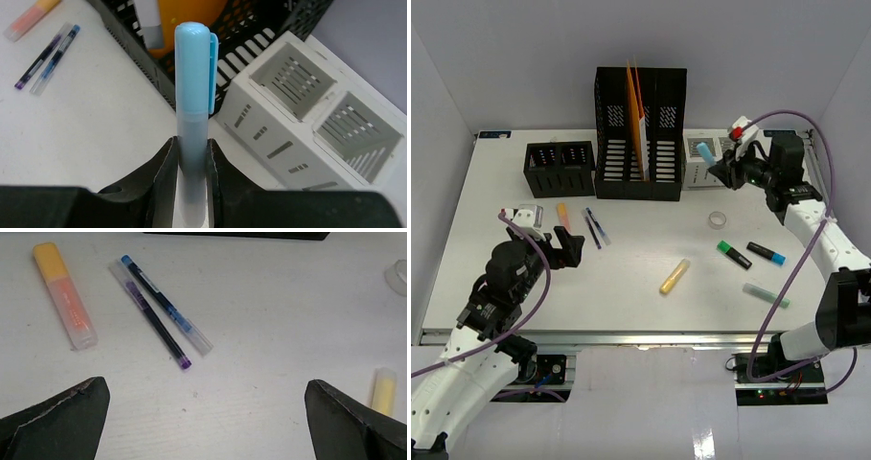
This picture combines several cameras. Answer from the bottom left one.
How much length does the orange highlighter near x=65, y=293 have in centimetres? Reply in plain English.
Looks like 11.7 centimeters.
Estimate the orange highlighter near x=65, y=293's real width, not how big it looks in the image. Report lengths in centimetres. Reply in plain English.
Probably around 2.3 centimeters.
